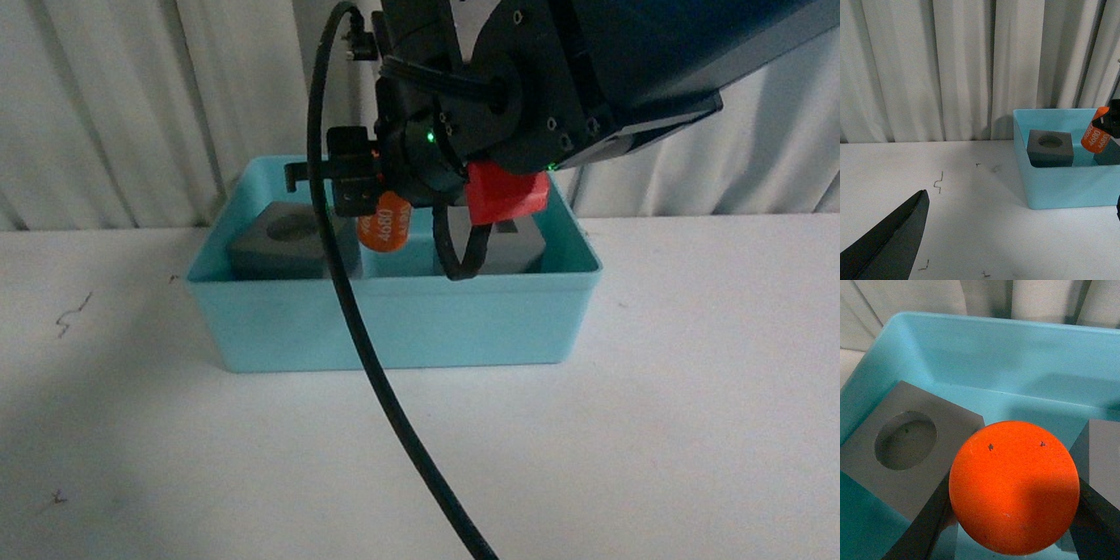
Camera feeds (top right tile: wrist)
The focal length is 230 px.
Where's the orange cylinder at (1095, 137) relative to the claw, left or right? right
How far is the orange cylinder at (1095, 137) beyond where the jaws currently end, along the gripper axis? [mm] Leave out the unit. 264
